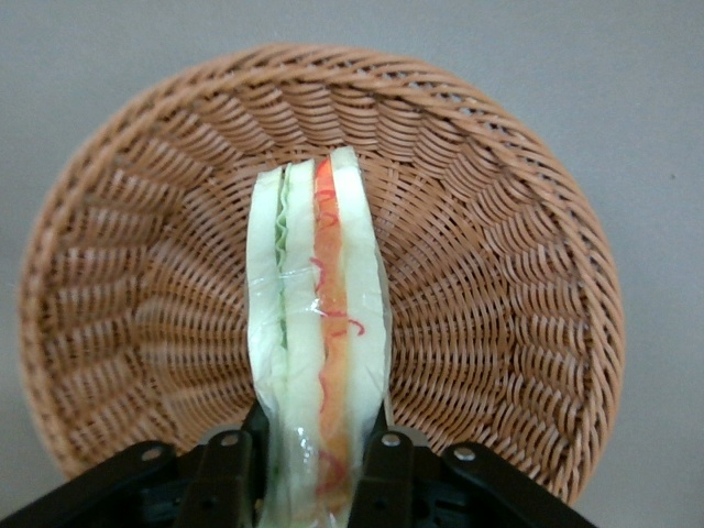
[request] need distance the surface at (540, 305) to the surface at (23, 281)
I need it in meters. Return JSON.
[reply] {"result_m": 0.254}
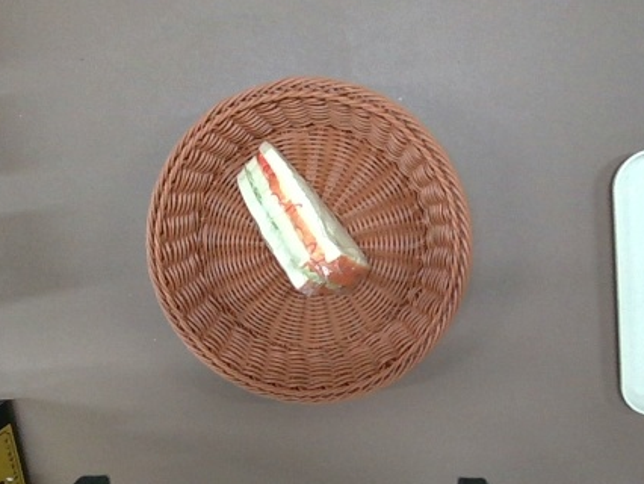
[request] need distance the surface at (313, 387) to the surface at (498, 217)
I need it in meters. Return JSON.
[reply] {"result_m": 0.243}
